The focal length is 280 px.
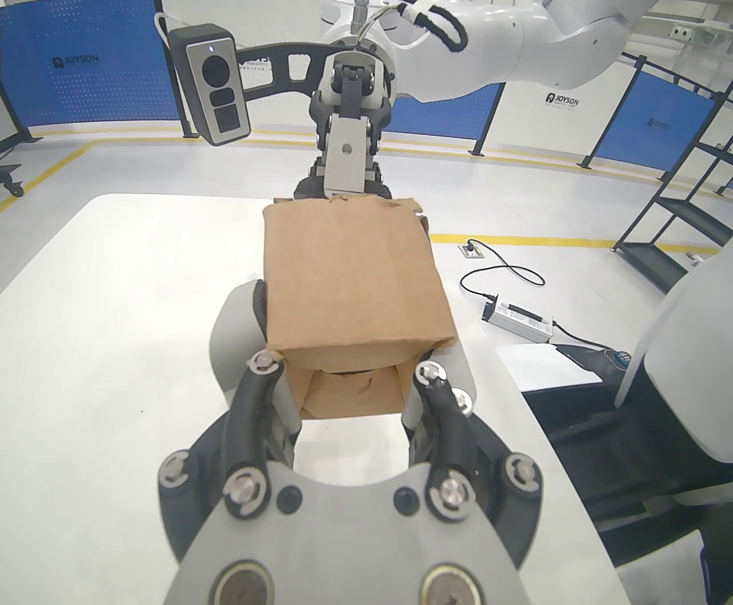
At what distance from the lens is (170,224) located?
0.428 m

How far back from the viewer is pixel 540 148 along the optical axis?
2949 millimetres

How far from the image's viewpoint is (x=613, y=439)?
1.659ft

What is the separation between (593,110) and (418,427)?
4.193m

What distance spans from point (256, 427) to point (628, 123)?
458.2cm

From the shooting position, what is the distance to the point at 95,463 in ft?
0.641

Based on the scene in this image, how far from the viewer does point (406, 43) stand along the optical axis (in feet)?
0.787

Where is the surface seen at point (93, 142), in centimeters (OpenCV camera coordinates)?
(-228.3, -147.1, 224.6)

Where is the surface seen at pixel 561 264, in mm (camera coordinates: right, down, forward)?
(1265, -256, 1592)

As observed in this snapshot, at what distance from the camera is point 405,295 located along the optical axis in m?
0.102

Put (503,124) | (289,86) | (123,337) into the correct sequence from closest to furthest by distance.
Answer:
1. (289,86)
2. (123,337)
3. (503,124)

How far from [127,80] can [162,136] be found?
47.9 cm

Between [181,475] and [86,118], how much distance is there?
3598mm

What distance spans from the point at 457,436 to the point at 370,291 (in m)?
0.055

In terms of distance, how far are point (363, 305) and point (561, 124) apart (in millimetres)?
4000

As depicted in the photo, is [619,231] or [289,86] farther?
[619,231]

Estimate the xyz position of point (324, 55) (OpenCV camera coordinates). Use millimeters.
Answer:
(-20, -193, 200)

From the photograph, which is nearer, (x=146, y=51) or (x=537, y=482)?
(x=537, y=482)

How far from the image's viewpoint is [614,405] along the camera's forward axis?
579mm

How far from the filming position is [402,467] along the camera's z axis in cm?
22.7

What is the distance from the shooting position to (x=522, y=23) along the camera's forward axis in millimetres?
234

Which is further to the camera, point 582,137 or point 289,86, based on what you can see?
point 582,137

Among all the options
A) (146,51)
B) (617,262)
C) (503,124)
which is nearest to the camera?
(617,262)
